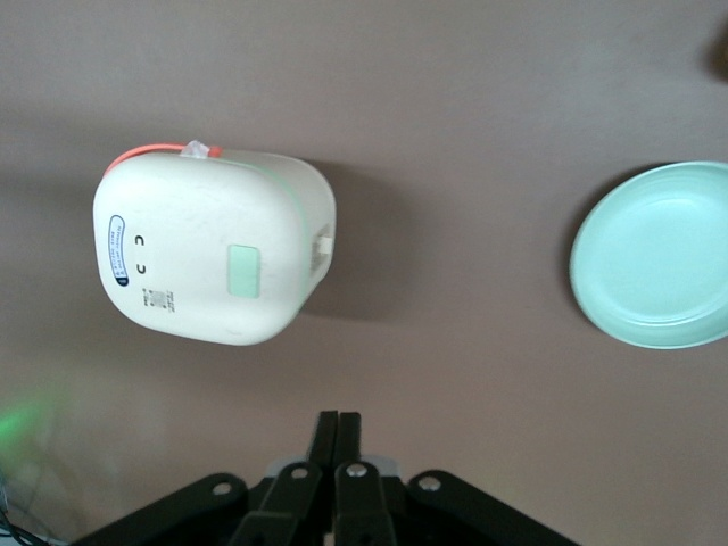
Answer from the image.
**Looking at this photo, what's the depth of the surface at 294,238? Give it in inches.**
Approximately 14.1 in.

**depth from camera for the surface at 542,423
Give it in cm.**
I'd estimate 55.5 cm.

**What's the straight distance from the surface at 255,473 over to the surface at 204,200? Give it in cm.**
About 49.1 cm apart.

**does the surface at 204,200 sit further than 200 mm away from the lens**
Yes.

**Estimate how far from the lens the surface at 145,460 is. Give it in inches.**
Estimated at 27.8 in.

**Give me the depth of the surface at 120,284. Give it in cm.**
Estimated at 38.2 cm.

